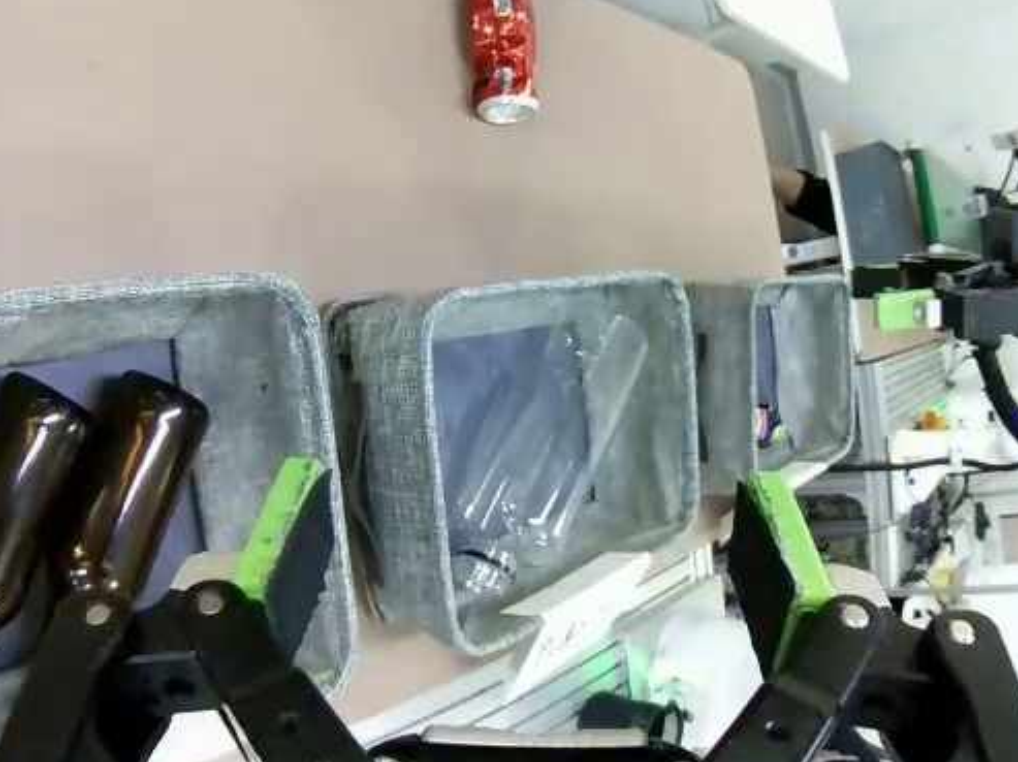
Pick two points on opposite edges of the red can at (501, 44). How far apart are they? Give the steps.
True size ≈ 5.2 cm
Endpoints: (474, 46), (536, 43)
Size in the image = √((536 - 474)² + (46 - 43)²) = 62 px
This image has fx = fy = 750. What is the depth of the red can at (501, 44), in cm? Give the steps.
Depth = focal length × true size / size in the image = 750 × 5.2 / 62 = 62.9 cm
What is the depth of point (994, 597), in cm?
137.6
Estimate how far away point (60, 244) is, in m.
0.372
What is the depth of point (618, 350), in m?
0.630
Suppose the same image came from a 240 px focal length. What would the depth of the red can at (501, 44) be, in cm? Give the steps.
Depth = focal length × true size / size in the image = 240 × 5.2 / 62 = 20.1 cm
